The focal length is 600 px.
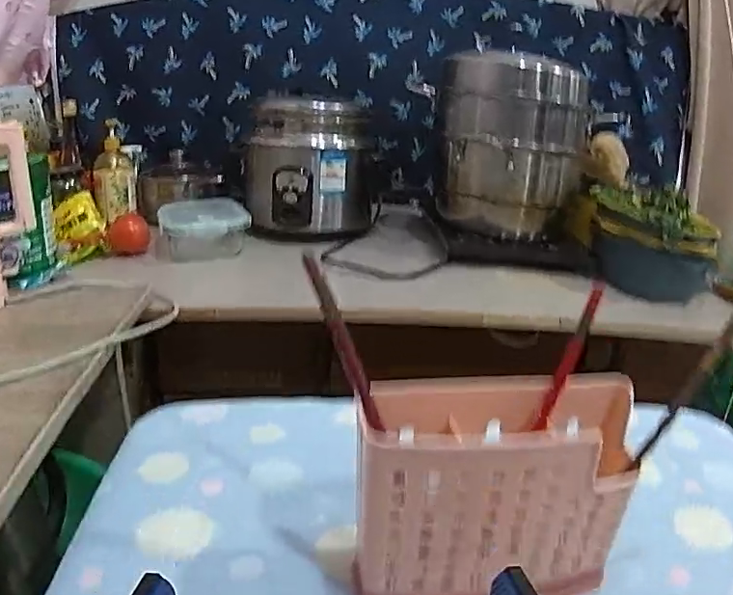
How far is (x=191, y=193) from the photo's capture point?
1154 mm

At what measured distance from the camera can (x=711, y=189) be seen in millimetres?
1200

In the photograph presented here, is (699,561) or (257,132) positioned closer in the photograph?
(699,561)

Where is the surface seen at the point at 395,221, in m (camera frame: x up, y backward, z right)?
(0.165, -1.273, 0.064)

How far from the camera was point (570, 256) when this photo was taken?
1015 millimetres

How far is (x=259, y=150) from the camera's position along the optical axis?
3.383ft

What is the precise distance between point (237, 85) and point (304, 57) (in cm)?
15.6

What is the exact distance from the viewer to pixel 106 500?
1.477ft

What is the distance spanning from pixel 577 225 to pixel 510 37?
19.23 inches

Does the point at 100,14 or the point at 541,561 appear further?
the point at 100,14

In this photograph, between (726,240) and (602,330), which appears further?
(726,240)

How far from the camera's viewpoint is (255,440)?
0.550m

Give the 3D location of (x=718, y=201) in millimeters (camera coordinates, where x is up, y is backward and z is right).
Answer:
(263, -1201, 811)

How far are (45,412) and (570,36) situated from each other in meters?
1.286

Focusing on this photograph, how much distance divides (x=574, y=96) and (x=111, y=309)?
31.27 inches

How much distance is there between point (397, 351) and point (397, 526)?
584 millimetres

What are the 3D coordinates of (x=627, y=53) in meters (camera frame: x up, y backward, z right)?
(0.590, -1.202, 0.596)

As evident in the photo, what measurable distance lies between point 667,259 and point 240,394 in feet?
2.431

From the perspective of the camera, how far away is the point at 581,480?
0.327 metres

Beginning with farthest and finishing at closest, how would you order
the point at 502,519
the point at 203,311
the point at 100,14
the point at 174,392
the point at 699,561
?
the point at 100,14 > the point at 174,392 > the point at 203,311 > the point at 699,561 > the point at 502,519

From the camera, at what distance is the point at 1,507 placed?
0.344 m

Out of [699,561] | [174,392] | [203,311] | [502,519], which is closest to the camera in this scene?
[502,519]

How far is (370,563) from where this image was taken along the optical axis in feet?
1.117
